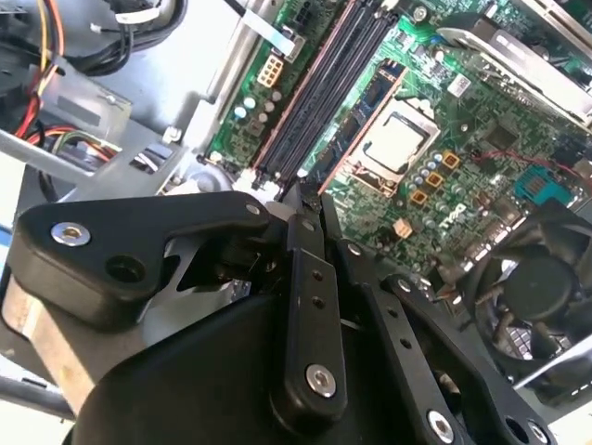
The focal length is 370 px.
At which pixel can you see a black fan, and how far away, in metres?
(533, 279), 0.230 metres

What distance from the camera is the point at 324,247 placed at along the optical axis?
128 millimetres

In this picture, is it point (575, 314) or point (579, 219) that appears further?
point (579, 219)

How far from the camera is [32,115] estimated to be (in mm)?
204

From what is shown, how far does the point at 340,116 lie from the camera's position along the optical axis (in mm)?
270

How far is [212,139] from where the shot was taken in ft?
0.94

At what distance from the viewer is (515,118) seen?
0.27 metres

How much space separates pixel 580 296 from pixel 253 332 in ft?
0.68

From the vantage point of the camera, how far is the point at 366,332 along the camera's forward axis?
8.8 cm

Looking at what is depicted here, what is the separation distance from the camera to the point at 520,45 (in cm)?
18.1

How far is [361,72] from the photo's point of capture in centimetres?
25.0

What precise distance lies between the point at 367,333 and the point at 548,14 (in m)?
0.24

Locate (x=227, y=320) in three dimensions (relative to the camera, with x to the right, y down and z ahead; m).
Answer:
(-0.014, 0.020, 0.076)

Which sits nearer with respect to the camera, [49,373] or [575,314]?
[49,373]

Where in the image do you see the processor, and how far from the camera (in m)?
(393,138), 0.272 m

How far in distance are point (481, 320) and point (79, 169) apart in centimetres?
26.9

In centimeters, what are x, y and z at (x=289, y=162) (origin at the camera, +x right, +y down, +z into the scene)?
(-0.5, -4.6, 28.1)

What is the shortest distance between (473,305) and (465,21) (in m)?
0.18

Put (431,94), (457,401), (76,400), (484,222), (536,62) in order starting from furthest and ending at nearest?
(484,222)
(431,94)
(536,62)
(457,401)
(76,400)
